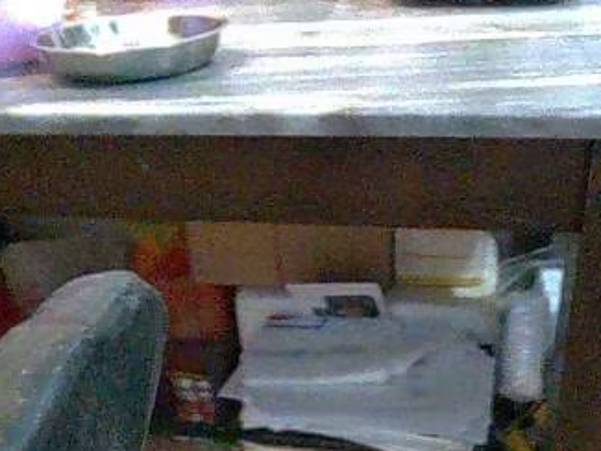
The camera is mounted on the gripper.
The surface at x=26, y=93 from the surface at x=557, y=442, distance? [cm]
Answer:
about 49.2 cm
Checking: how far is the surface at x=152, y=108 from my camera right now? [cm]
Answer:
about 50.6 cm
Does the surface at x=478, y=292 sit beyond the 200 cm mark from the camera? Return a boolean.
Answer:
false
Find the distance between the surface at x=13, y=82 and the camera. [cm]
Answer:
about 59.8 cm
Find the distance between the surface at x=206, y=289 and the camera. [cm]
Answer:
about 116.4 cm
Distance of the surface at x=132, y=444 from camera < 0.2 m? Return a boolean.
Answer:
true
